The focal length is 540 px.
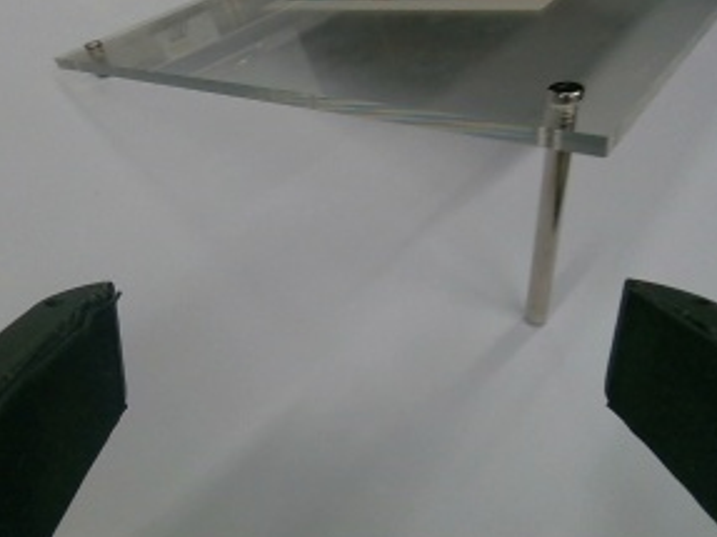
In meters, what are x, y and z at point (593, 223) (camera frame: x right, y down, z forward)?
(0.081, -0.016, 0.198)

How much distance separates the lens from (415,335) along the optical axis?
0.526 ft

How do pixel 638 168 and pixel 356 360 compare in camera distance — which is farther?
pixel 638 168

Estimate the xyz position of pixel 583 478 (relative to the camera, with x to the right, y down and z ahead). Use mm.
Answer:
(54, 51, 136)

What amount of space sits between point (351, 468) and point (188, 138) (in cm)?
15.0

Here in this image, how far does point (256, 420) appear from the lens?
0.455 ft

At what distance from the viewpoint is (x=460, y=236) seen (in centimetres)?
19.0

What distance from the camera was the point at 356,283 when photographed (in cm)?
17.3

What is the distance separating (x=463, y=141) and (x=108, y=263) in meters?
0.15

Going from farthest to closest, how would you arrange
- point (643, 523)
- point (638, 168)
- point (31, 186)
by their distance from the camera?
1. point (638, 168)
2. point (31, 186)
3. point (643, 523)

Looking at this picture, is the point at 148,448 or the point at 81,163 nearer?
the point at 148,448

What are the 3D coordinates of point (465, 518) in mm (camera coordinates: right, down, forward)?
(24, 58, 127)

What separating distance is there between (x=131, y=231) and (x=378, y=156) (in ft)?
0.33

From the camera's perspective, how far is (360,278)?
0.17 meters

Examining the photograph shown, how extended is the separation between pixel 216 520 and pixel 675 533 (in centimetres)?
10.5

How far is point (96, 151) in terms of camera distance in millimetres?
210

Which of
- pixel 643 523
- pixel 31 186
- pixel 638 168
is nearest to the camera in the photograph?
pixel 643 523

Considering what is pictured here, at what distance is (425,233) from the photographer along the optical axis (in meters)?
0.19

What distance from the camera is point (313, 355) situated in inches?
6.04

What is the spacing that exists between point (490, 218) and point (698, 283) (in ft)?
0.22

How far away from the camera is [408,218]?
7.66 inches

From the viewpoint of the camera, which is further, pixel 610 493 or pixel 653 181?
pixel 653 181

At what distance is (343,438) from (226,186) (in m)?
0.11
